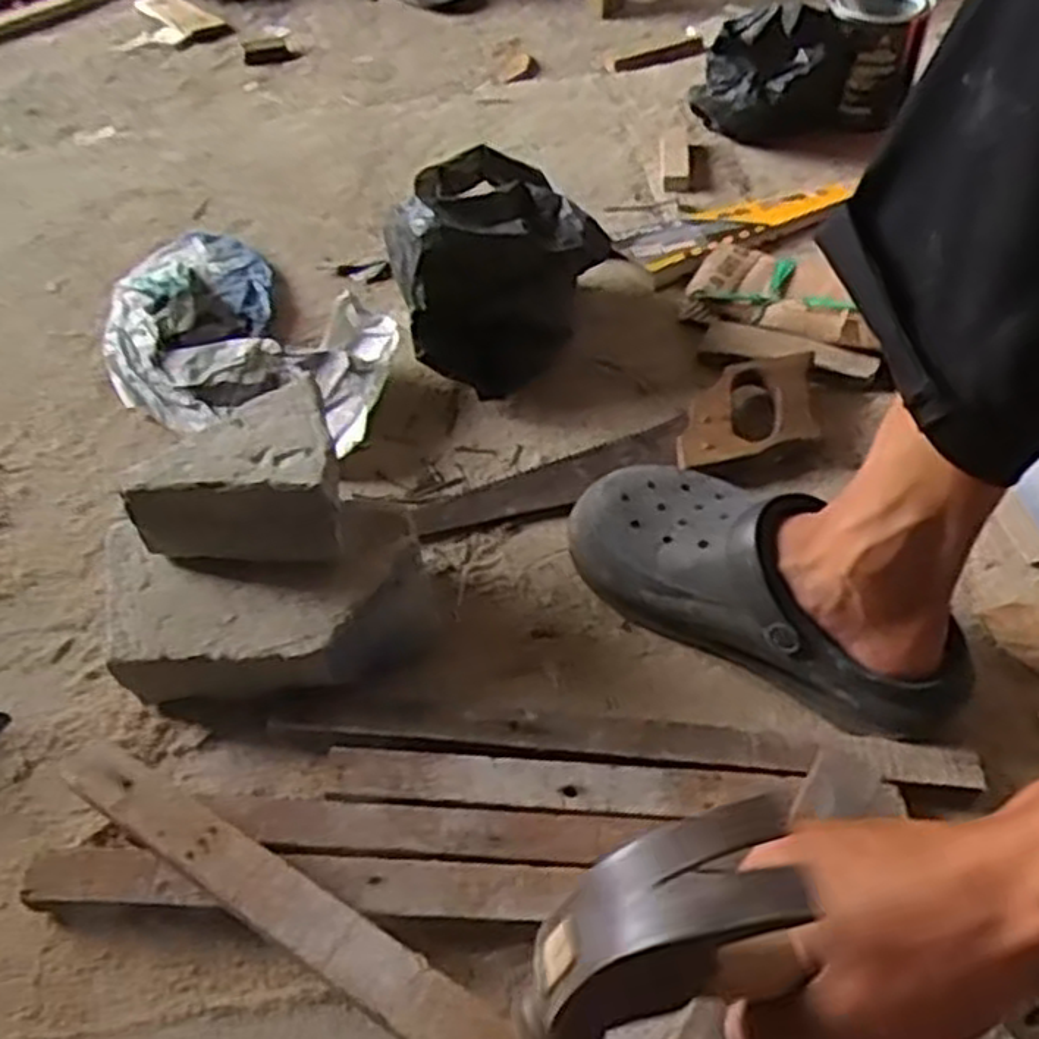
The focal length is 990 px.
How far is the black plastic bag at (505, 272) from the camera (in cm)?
84.3
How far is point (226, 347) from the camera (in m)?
0.838
